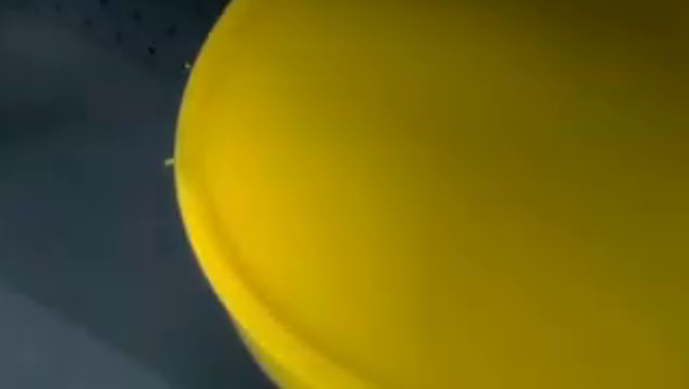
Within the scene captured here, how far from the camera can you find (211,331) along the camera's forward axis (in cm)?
34.2

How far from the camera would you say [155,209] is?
0.395 m

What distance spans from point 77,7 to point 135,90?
0.221 feet

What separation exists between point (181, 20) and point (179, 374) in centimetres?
20.1

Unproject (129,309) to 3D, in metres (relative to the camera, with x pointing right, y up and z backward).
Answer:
(-0.100, -0.056, -0.355)

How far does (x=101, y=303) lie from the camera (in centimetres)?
35.9

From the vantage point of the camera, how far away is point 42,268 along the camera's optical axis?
0.376 m

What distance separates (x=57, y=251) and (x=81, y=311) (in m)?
0.042

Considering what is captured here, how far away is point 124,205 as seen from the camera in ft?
1.309

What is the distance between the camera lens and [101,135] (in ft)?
1.431

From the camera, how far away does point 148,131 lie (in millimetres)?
435

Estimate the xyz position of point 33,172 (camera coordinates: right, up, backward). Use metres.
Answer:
(-0.164, 0.009, -0.421)

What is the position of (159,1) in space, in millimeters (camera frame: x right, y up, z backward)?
(-98, 104, -428)

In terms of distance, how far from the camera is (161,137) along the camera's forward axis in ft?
1.415

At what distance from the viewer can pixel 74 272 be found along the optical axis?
1.223 ft
